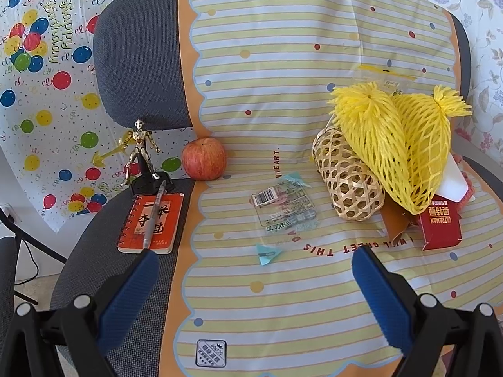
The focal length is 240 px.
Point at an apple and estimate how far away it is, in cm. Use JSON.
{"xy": [204, 158], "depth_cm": 36.9}
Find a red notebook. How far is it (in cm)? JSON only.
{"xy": [132, 234], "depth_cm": 28.8}
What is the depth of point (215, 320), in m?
0.211
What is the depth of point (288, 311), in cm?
21.2
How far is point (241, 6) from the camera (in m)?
0.299
